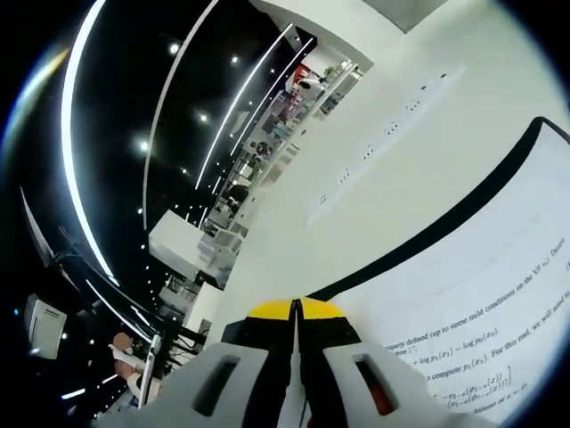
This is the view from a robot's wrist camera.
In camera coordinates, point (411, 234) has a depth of 9 cm.
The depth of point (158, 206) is 370 cm.
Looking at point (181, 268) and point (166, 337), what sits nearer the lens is point (166, 337).
